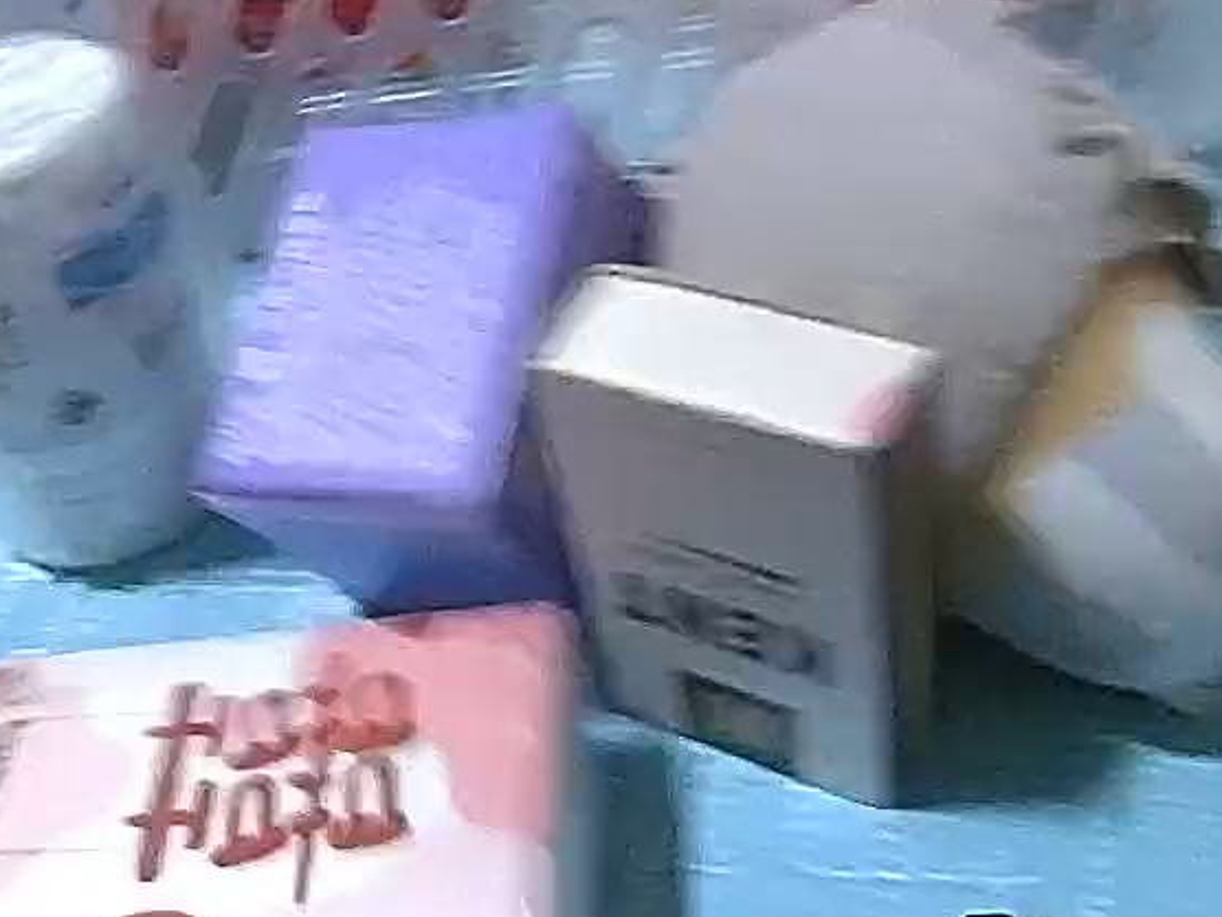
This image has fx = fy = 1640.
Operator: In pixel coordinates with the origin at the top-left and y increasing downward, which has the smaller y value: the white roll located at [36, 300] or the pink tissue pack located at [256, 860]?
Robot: The white roll.
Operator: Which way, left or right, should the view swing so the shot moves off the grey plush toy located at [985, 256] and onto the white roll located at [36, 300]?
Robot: Left.
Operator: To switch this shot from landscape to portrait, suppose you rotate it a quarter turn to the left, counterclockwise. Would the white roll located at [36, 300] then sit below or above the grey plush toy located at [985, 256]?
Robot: Below.
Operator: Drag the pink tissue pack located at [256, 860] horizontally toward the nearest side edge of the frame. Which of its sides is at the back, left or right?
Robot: Right.
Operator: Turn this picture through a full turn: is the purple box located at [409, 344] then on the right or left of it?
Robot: Left.
